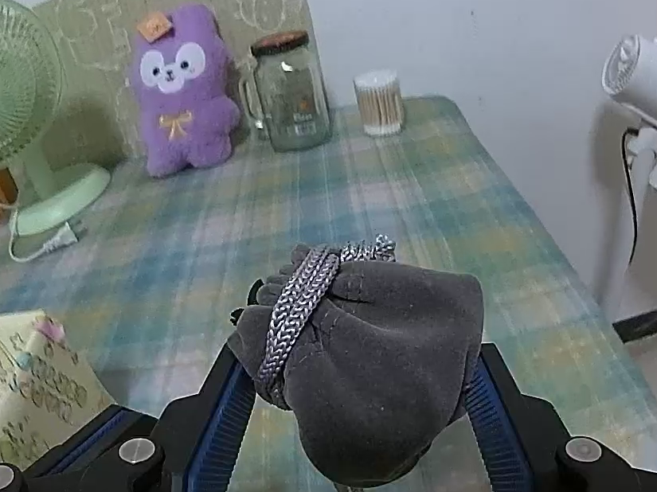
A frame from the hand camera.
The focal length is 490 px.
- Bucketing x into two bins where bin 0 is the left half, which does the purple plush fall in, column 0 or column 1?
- Column 0
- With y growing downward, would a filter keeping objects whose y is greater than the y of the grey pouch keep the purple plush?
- No
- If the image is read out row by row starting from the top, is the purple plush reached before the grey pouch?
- Yes
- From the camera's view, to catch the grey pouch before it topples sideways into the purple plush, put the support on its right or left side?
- Left
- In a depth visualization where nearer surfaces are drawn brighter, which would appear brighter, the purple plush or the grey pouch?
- The grey pouch
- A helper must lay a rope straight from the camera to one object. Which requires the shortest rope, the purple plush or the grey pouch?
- The grey pouch
